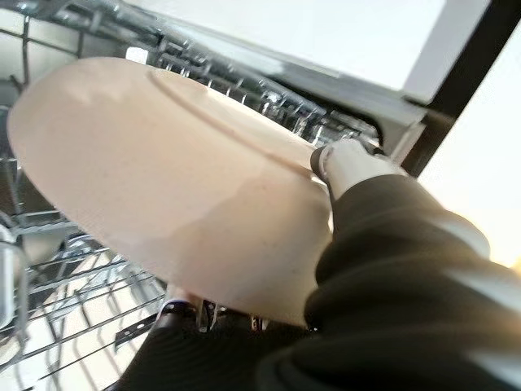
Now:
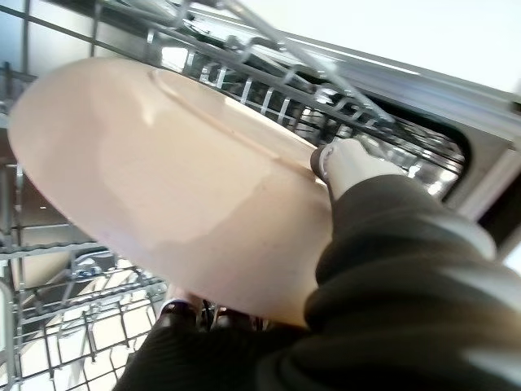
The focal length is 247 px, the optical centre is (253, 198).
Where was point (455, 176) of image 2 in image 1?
hidden
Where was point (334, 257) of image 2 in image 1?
on the gripper
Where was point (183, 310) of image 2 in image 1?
on the gripper
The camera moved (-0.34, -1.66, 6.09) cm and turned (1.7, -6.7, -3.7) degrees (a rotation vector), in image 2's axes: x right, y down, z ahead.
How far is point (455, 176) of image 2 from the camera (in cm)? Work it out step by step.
Match in image 1: hidden, so can't triangulate
Depth by eye ≈ 24.3 cm
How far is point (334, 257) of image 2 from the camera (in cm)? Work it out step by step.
Match in image 1: it moves with the camera, so can't triangulate
Depth by eye ≈ 6.1 cm
